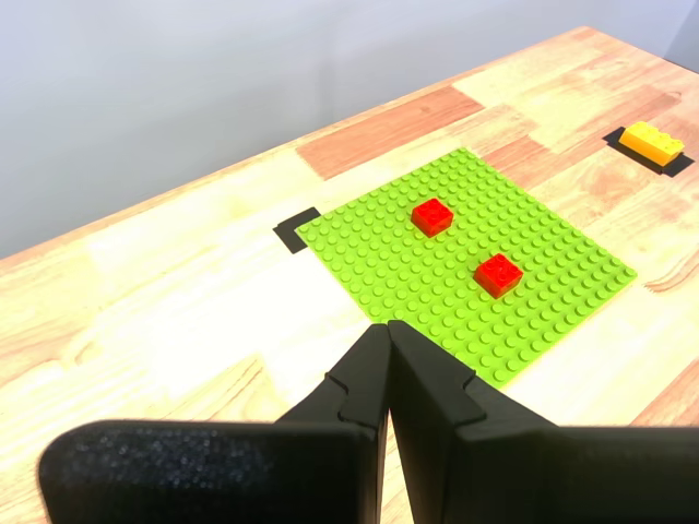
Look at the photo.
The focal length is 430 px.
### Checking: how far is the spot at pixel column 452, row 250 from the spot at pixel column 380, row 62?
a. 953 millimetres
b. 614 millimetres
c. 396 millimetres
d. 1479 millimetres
a. 953 millimetres

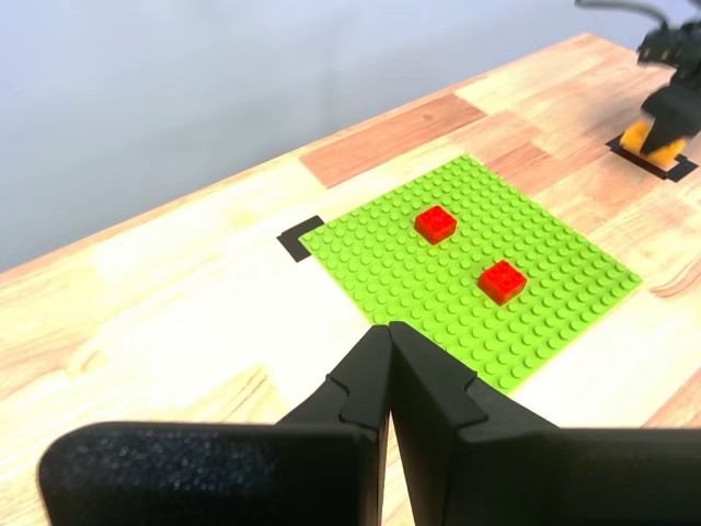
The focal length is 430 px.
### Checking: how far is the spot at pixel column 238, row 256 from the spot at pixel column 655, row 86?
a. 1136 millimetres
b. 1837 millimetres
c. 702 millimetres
c. 702 millimetres

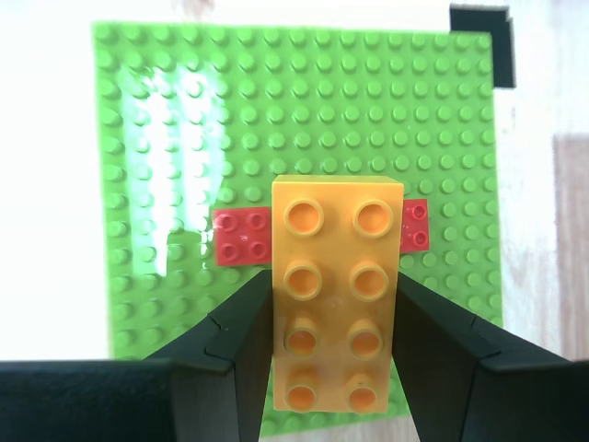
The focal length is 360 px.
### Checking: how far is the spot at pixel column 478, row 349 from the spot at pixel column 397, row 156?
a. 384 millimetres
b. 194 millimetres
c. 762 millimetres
b. 194 millimetres

